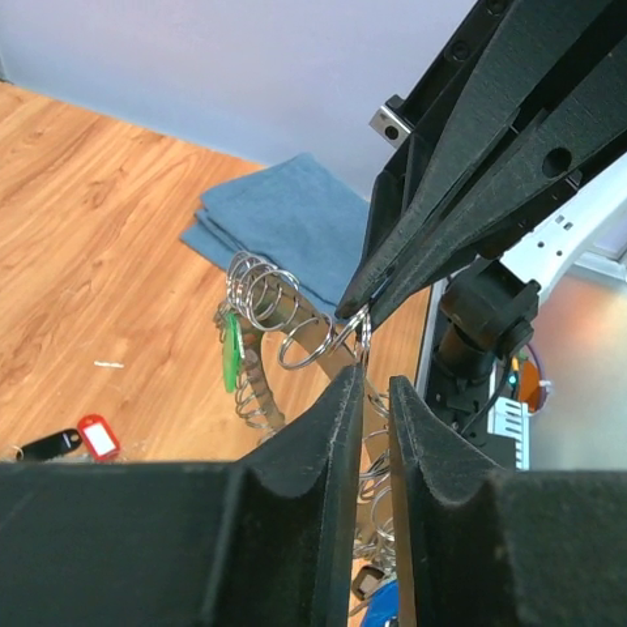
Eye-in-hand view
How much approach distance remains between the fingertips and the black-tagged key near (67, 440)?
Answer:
About 107 millimetres, forward only.
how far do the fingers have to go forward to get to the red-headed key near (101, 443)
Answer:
It's 108 millimetres.
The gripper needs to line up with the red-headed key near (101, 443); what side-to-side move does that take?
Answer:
Should be 235 millimetres left.
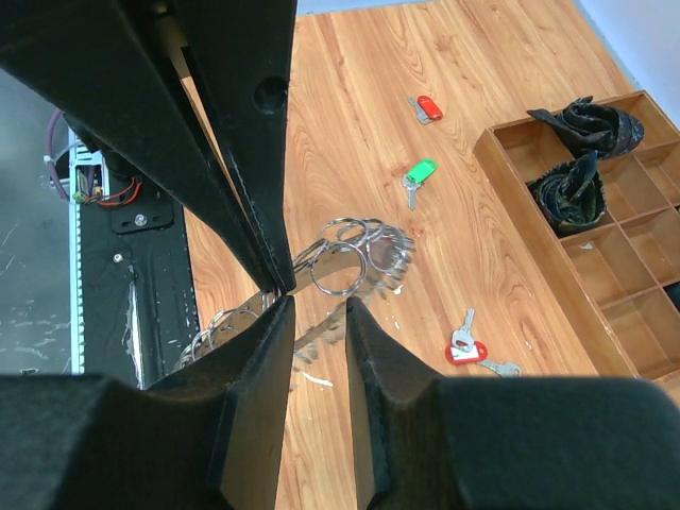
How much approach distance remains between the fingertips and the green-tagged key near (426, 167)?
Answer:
About 360 millimetres, forward only.
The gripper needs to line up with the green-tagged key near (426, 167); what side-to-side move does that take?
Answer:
Should be 126 millimetres right.
